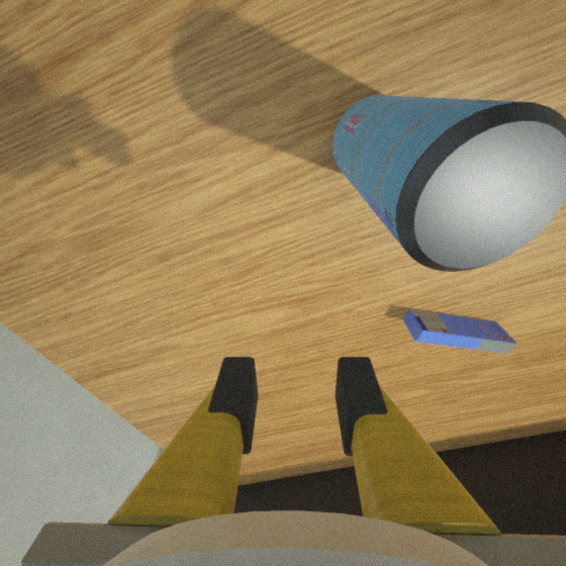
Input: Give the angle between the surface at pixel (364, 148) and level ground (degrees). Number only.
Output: 90
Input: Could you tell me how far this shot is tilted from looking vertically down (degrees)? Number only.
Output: 35
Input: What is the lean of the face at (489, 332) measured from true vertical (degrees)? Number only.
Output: 0
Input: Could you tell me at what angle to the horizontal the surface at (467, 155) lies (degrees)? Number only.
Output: 0
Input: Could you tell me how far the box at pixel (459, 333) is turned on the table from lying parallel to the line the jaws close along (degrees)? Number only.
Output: 13
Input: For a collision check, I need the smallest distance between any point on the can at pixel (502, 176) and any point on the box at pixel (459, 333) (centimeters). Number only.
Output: 14.2
